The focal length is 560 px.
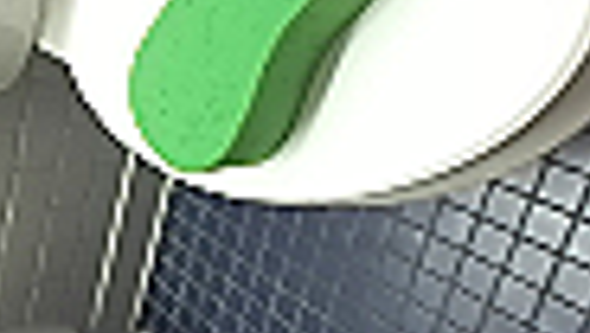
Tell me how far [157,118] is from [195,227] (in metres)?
0.76

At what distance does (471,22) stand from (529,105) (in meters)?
0.06

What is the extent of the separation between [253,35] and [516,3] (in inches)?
5.78

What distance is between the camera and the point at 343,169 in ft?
1.26

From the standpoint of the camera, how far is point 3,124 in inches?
33.05

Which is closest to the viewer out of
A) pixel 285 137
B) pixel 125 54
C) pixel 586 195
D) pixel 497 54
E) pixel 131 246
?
pixel 497 54

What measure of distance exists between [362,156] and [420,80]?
0.204 ft

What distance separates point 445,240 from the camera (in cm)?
82.0

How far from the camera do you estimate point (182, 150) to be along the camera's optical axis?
38.0 centimetres

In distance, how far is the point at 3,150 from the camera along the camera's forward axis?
2.812 feet

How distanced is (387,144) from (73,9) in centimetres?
38.7

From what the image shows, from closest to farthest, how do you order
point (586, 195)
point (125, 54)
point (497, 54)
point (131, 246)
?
1. point (497, 54)
2. point (125, 54)
3. point (586, 195)
4. point (131, 246)

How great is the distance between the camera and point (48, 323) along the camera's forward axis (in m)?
1.08

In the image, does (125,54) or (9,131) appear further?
(9,131)

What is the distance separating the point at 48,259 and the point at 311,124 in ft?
2.68

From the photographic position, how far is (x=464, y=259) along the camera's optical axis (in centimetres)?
80.6

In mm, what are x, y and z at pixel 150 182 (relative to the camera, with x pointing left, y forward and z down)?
(299, 1140, 33)

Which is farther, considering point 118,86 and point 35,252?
point 35,252

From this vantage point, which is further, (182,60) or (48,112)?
(48,112)

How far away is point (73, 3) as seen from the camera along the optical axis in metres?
0.56

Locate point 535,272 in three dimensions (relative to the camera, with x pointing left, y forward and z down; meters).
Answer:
(-0.298, 0.754, 0.130)

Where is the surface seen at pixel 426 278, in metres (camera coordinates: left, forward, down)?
(-0.184, 0.842, 0.158)

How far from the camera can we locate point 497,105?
324 millimetres
